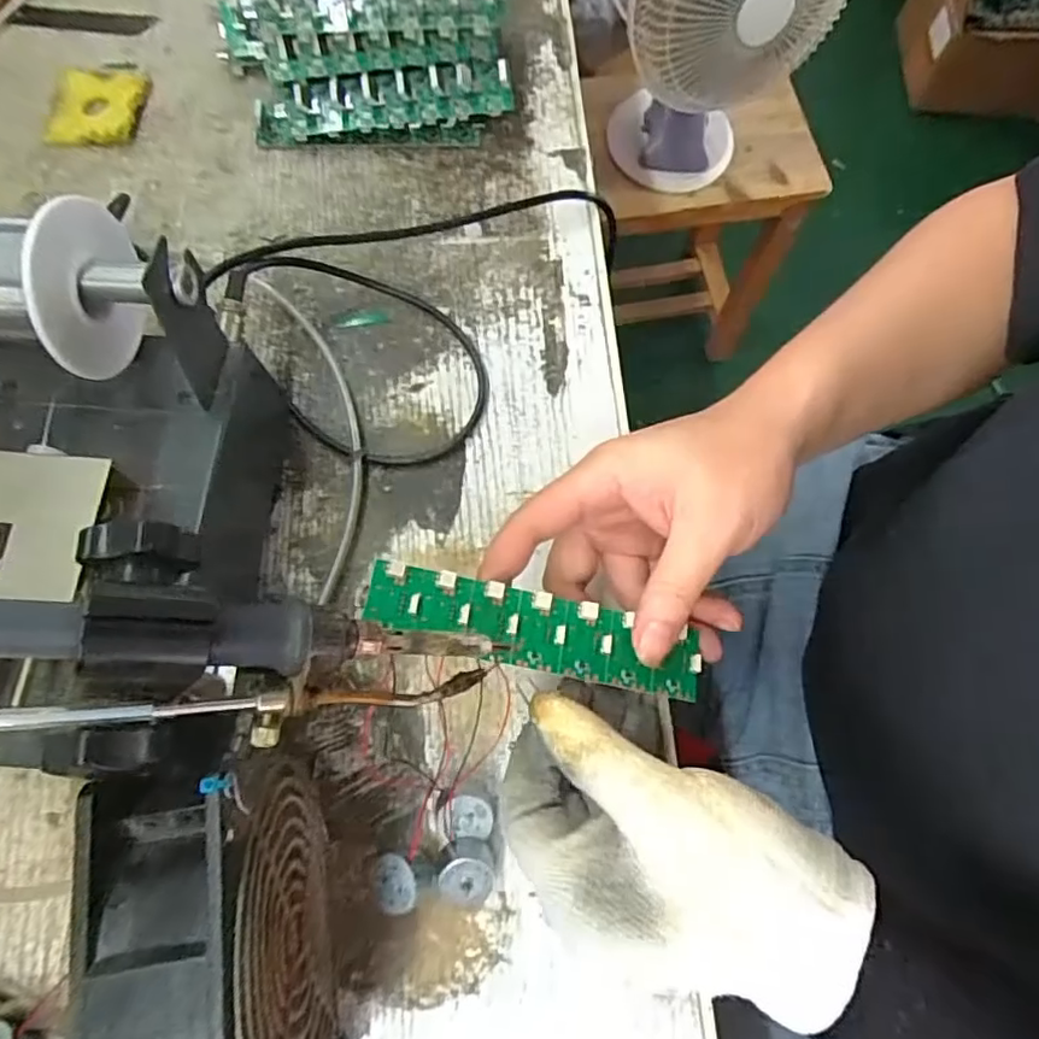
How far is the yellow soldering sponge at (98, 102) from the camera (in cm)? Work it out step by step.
Endpoints: (50, 107), (145, 107)
Actual size ~ 6.0 cm
Apparent size = 145 - 50 = 95 px
Focal length ~ 680 px
Depth = focal length * actual size / apparent size = 680 * 6.0 / 95 = 42.9 cm
